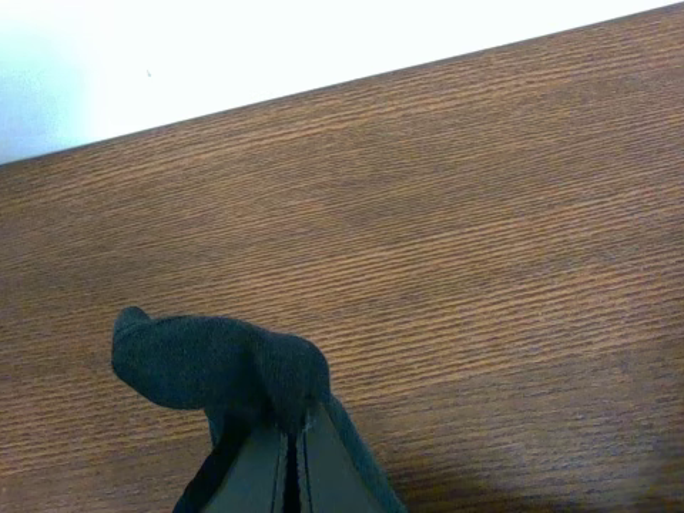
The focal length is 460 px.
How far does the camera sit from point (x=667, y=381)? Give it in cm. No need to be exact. approx. 18 cm
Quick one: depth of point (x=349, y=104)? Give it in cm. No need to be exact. approx. 22 cm
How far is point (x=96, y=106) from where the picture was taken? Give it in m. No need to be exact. approx. 0.20 m
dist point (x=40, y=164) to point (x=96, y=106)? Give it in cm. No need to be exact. approx. 5 cm
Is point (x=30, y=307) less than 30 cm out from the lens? yes
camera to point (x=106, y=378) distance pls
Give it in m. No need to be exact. approx. 0.18 m
